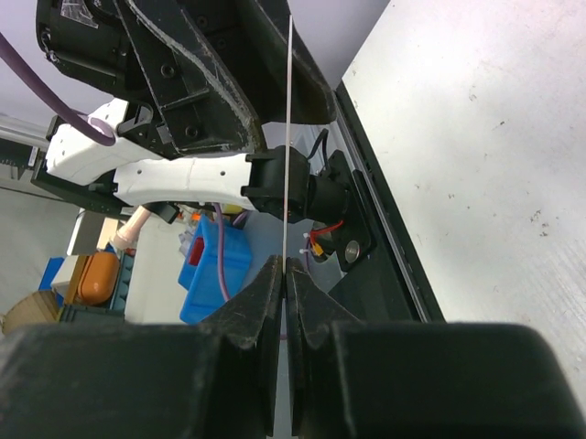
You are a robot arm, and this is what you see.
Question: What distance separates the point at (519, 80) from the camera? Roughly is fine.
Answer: 32 cm

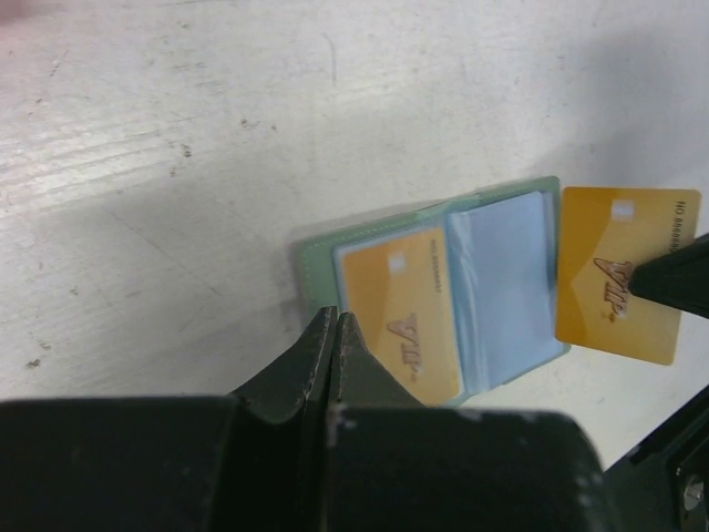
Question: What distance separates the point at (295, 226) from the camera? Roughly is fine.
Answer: 17 cm

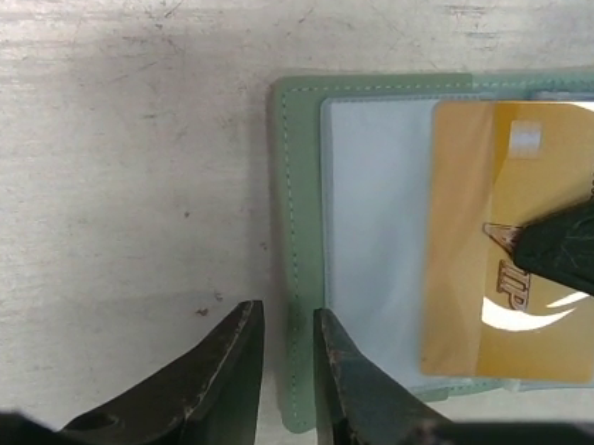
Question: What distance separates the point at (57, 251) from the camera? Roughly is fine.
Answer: 14 cm

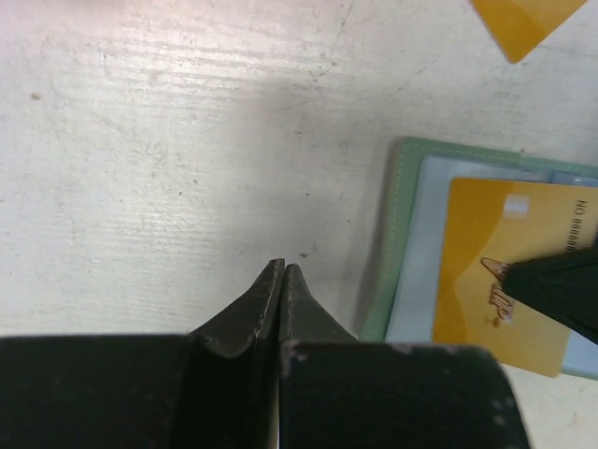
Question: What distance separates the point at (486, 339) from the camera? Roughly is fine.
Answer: 17 cm

